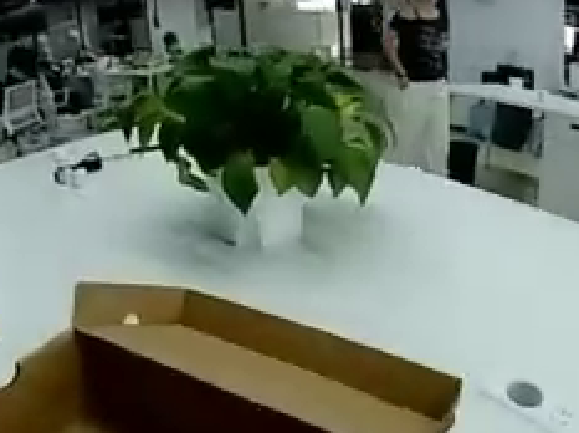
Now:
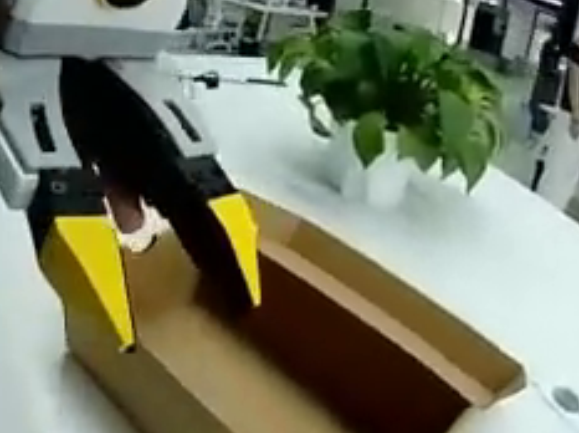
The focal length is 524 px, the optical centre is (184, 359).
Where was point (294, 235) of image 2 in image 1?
[183, 311]
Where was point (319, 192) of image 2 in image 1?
[211, 252]
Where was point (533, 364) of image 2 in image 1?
[473, 374]
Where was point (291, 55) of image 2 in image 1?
[146, 118]
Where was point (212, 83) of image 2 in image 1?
[95, 165]
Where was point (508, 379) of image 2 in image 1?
[448, 401]
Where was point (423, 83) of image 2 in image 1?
[285, 104]
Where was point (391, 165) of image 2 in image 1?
[273, 201]
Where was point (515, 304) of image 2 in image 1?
[445, 307]
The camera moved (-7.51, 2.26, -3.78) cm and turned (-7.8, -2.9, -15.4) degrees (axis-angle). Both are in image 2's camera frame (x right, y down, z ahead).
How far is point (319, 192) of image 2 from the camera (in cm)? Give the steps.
Match in image 1: (211, 252)
Lens distortion: too large to triangulate
Estimated depth ~ 76.8 cm
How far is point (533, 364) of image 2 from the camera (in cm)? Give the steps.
Match in image 1: (473, 374)
Lens distortion: too large to triangulate
Estimated depth ~ 49.4 cm
